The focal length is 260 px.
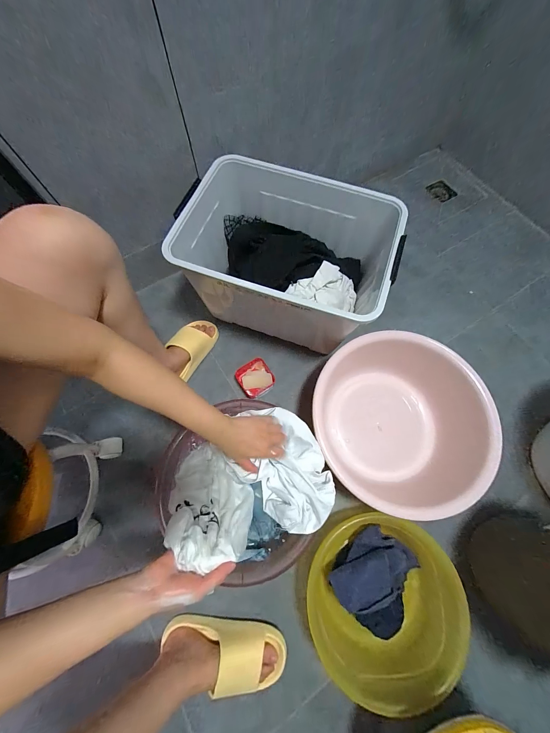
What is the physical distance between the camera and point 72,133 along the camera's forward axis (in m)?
0.476

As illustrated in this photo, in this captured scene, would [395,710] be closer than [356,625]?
Yes

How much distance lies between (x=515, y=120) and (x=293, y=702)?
1652mm

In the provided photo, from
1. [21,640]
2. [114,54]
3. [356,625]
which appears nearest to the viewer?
[21,640]

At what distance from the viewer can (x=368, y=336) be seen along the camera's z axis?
607 millimetres

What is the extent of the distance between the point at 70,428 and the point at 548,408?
1.187 meters

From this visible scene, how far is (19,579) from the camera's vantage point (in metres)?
0.490

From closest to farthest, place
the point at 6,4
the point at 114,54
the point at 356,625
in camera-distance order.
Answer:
the point at 6,4 → the point at 114,54 → the point at 356,625

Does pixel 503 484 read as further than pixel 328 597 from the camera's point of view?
Yes

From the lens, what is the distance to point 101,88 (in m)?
0.436

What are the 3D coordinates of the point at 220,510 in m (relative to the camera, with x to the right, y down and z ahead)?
(-0.099, 0.263, 0.472)

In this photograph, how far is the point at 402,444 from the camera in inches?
25.79

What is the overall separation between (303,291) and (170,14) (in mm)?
427

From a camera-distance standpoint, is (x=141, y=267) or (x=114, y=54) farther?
(x=141, y=267)

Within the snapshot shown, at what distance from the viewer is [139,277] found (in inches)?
30.39

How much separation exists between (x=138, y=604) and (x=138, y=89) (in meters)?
0.789

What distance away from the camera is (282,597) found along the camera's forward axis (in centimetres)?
57.6

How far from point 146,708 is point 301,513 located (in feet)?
1.123

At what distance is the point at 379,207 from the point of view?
0.563 metres

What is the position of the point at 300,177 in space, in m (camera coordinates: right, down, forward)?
(0.057, -0.426, 0.583)

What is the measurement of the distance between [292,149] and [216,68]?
0.498 metres

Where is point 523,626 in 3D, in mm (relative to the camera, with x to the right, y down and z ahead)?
(535, 560, 559)

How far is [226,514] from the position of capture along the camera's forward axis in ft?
1.485
